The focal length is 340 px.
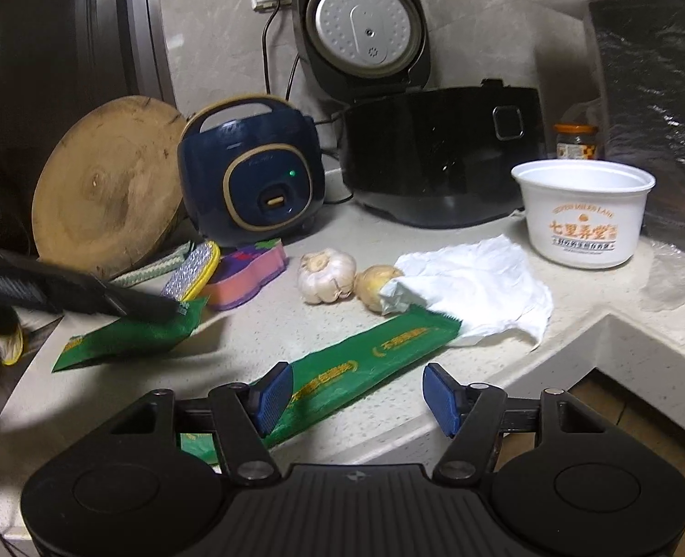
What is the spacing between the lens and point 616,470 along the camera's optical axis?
0.133 ft

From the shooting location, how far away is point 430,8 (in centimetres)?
57.4

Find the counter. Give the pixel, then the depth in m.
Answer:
(269, 326), 0.283 m

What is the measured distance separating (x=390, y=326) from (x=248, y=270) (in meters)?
0.180

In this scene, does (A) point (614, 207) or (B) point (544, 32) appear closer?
(A) point (614, 207)

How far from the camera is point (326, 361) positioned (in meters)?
0.195

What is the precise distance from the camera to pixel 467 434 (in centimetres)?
6.6

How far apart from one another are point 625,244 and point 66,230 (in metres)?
0.816

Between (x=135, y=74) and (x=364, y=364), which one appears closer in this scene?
(x=364, y=364)

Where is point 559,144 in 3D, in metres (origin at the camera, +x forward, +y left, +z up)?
(0.384, -0.301, 0.191)

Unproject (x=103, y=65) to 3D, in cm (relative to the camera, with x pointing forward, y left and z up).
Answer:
(51.9, 54.6, 48.5)

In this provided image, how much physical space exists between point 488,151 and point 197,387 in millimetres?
372

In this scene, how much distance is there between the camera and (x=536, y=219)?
26.7cm

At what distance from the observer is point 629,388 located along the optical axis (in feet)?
0.574

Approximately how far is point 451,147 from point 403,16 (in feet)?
1.367

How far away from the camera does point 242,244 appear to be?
1.511 ft

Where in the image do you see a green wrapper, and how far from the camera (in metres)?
(375,363), 0.188 metres

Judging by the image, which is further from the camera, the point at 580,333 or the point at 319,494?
the point at 580,333

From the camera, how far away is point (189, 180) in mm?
429
